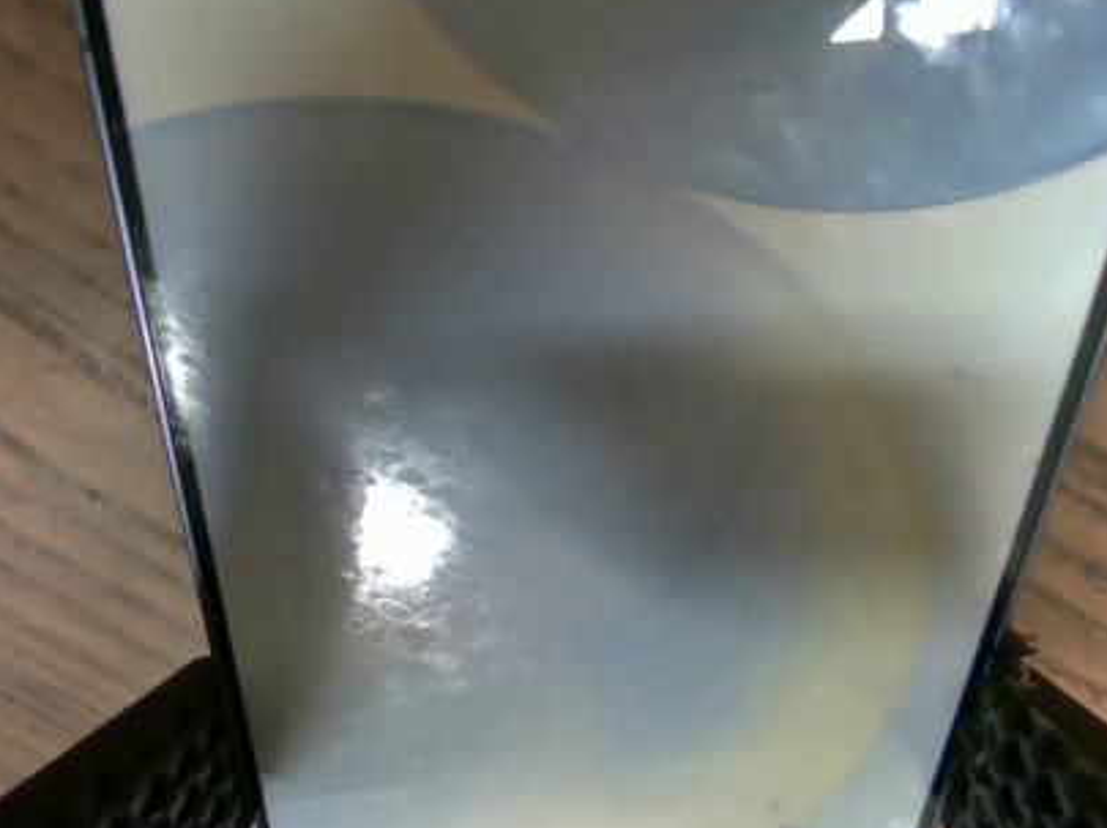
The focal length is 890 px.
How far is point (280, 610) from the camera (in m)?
0.080
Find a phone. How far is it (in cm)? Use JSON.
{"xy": [635, 195], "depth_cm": 6.3}
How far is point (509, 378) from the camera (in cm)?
6.9
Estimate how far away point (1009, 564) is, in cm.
7.9
